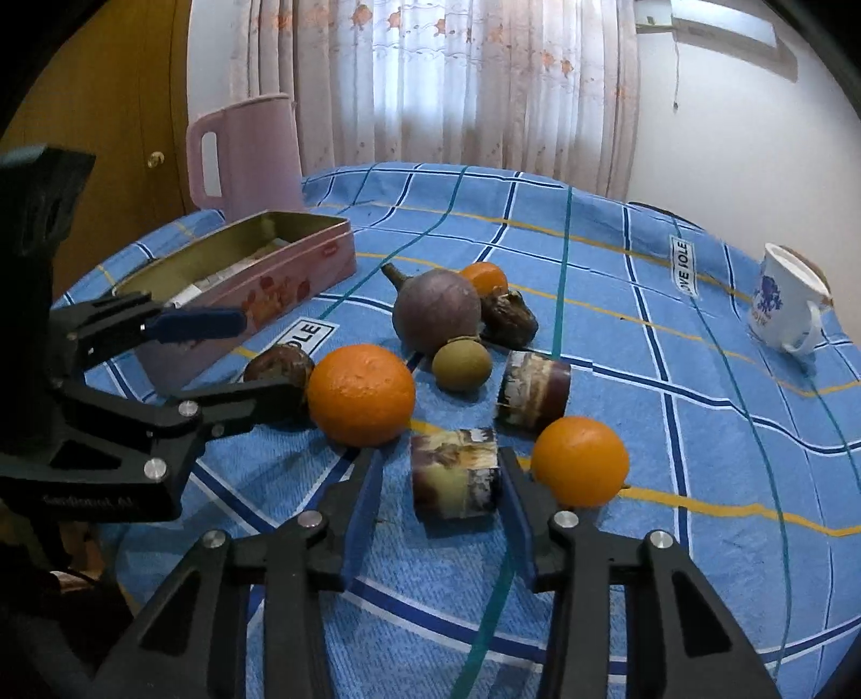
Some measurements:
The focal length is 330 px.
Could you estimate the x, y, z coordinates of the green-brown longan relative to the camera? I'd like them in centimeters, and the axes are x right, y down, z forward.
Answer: (1.4, -0.1, 16.0)
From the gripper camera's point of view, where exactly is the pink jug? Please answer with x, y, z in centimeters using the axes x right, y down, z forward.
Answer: (-28.1, -31.8, 35.7)
